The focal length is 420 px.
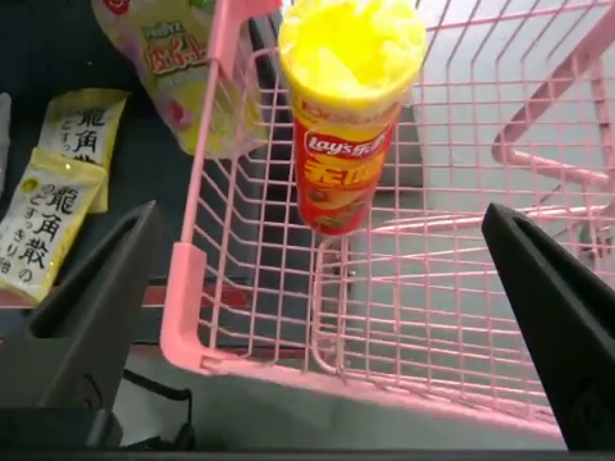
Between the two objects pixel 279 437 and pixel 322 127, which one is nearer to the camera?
pixel 322 127

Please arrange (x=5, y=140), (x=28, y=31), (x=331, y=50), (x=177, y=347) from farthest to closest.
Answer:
(x=5, y=140) → (x=28, y=31) → (x=177, y=347) → (x=331, y=50)

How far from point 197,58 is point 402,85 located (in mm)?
307

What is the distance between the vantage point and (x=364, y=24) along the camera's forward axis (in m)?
0.20

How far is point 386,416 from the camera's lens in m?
0.90

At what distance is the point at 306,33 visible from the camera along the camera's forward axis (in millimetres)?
195

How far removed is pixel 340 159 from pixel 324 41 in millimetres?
67

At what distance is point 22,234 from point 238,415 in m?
0.62

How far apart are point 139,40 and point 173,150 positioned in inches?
6.16

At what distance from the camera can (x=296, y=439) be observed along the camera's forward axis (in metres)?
0.91

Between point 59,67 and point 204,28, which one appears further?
point 59,67

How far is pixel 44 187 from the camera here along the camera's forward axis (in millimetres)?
550

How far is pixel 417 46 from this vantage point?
0.20 metres

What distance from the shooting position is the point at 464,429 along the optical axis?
86.5 cm

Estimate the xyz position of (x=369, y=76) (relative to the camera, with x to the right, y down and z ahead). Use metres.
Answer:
(0.027, -0.069, 0.190)

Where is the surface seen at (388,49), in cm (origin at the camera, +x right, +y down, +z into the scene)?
(3.7, -8.2, 19.4)

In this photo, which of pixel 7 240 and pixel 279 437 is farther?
pixel 279 437

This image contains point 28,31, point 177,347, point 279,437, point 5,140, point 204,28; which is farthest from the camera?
point 279,437

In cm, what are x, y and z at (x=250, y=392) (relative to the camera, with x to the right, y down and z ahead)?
(-13.0, 36.6, 94.8)

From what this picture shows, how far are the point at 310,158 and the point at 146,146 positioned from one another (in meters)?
0.39

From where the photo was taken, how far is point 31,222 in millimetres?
533

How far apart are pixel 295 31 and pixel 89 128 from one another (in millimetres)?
479

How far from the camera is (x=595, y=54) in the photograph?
17.14 inches
